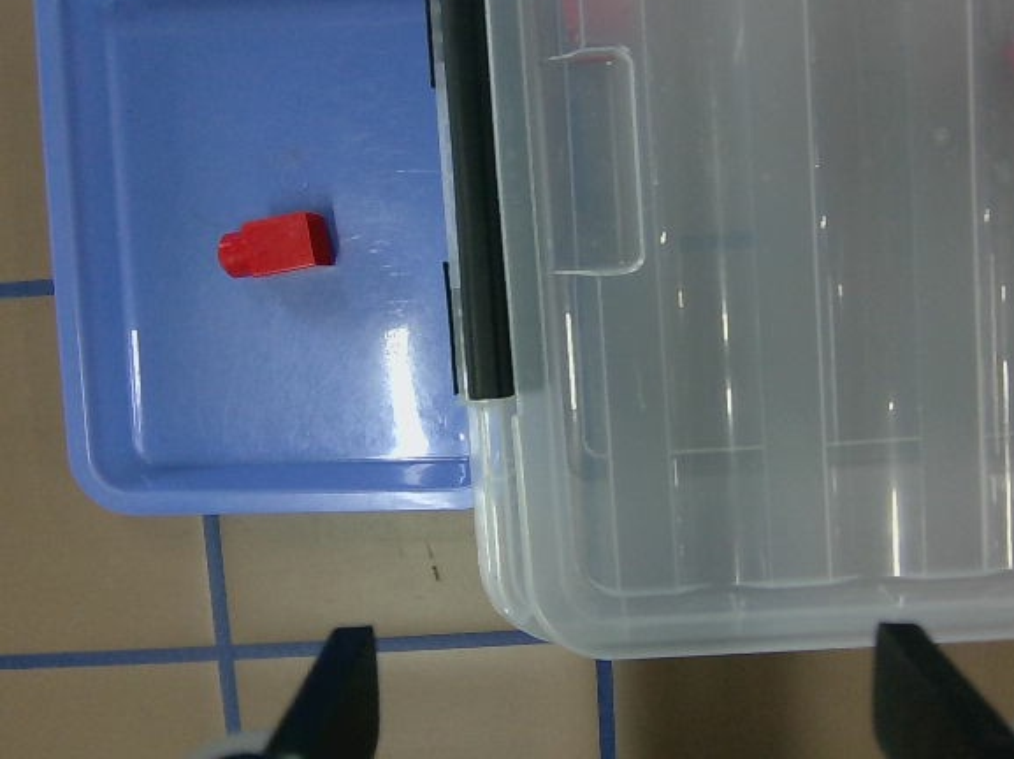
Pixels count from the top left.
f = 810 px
Camera distance of the red block at pixel (x=290, y=241)? (in cm) No need to be exact. Answer: 46
How wide should I open the fingers to get around the red block at pixel (x=290, y=241)? (in cm) No need to be exact. Answer: 3
What's the distance to the black bar at pixel (x=485, y=329) from the camera position? (in cm) No need to be exact. Answer: 31
What is the longest dimension of the red block at pixel (x=290, y=241)? (in cm) No need to be exact. Answer: 6
Find the distance between the red block at pixel (x=290, y=241) and the black bar at pixel (x=485, y=329). (in cm) No need to be exact. Answer: 20
